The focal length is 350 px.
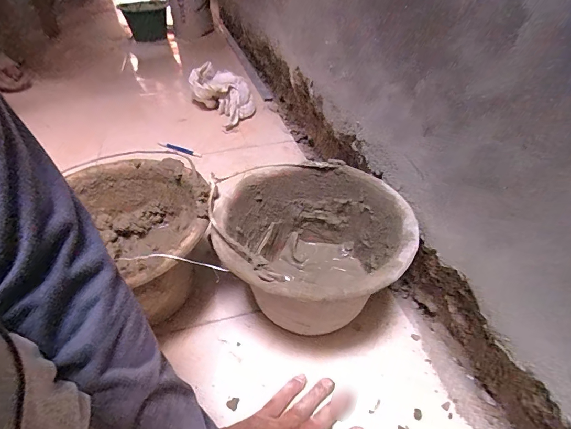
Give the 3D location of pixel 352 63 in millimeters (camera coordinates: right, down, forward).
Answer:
(118, -263, 619)

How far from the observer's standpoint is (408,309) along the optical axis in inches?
21.12

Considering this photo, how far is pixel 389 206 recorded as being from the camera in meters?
0.48

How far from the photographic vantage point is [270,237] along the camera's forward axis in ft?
1.90

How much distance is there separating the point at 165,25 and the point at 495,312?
7.738 ft

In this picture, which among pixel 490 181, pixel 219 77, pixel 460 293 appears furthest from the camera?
pixel 219 77

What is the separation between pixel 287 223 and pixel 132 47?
7.142ft

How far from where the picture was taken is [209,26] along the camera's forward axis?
2.13m

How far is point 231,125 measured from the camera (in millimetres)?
1023

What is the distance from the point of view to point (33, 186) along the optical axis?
0.709 ft

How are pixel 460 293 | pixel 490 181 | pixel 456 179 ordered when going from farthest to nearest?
pixel 460 293 → pixel 456 179 → pixel 490 181

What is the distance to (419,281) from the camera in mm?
540

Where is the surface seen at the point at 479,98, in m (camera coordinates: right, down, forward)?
(0.176, -0.106, 0.323)

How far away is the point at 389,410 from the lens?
1.359 ft

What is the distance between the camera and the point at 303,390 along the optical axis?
42.2 centimetres

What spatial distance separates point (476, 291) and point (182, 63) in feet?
7.34

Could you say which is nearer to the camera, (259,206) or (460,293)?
(460,293)

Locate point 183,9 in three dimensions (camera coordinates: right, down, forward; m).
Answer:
(-0.597, -1.201, 2.073)

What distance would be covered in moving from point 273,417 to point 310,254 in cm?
26.4

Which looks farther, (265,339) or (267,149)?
(267,149)

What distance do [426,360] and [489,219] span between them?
226 millimetres

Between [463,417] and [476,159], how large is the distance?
0.30 m
